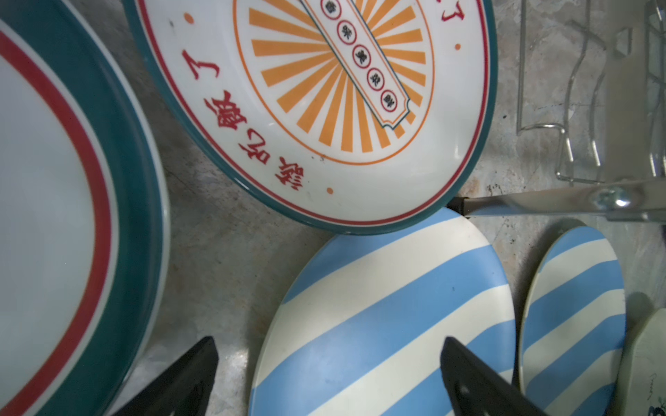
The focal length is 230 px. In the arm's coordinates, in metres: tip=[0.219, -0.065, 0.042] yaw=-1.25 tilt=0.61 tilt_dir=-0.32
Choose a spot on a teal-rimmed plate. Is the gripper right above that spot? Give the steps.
Teal-rimmed plate: at (84, 202)
Going straight down, the gripper lands at: (303, 317)
Gap right in the picture ≈ -0.089 m
Gap up in the picture ≈ 0.056 m
Picture right, in the arm's axes = (cos(yaw), sin(yaw)) = (cos(-1.25), sin(-1.25)) = (0.315, -0.949)
Picture up, in the arm's axes = (-sin(yaw), cos(yaw)) = (0.949, 0.315)
Move = gap right × picture right + gap up × picture up = -0.089 × (0.315, -0.949) + 0.056 × (0.949, 0.315) = (0.025, 0.102) m
New position = tip + move = (0.219, -0.065) + (0.025, 0.102) = (0.244, 0.037) m
Distance to move = √(0.025² + 0.102²) = 0.105 m
Lined up (within 0.02 m)? 0.105 ≥ 0.02, so no
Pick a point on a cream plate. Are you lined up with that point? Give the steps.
Cream plate: at (334, 100)
Going straight down, the gripper lands at: (303, 317)
Gap right in the picture ≈ 0.017 m
Gap up in the picture ≈ 0.110 m
Picture right, in the arm's axes = (cos(yaw), sin(yaw)) = (cos(-1.25), sin(-1.25)) = (0.315, -0.949)
Picture up, in the arm's axes = (-sin(yaw), cos(yaw)) = (0.949, 0.315)
Move = gap right × picture right + gap up × picture up = 0.017 × (0.315, -0.949) + 0.110 × (0.949, 0.315) = (0.110, 0.019) m
New position = tip + move = (0.219, -0.065) + (0.110, 0.019) = (0.329, -0.046) m
Distance to move = √(0.110² + 0.019²) = 0.112 m
Lined up (within 0.02 m)? 0.112 ≥ 0.02, so no
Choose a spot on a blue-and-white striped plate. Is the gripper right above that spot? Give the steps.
Blue-and-white striped plate: at (387, 292)
Going straight down, the gripper lands at: (303, 317)
Gap right in the picture ≈ 0.054 m
Gap up in the picture ≈ 0.005 m
Picture right, in the arm's axes = (cos(yaw), sin(yaw)) = (cos(-1.25), sin(-1.25)) = (0.315, -0.949)
Picture up, in the arm's axes = (-sin(yaw), cos(yaw)) = (0.949, 0.315)
Move = gap right × picture right + gap up × picture up = 0.054 × (0.315, -0.949) + 0.005 × (0.949, 0.315) = (0.022, -0.050) m
New position = tip + move = (0.219, -0.065) + (0.022, -0.050) = (0.241, -0.115) m
Distance to move = √(0.022² + (-0.050)²) = 0.055 m
Lined up (within 0.02 m)? 0.055 ≥ 0.02, so no
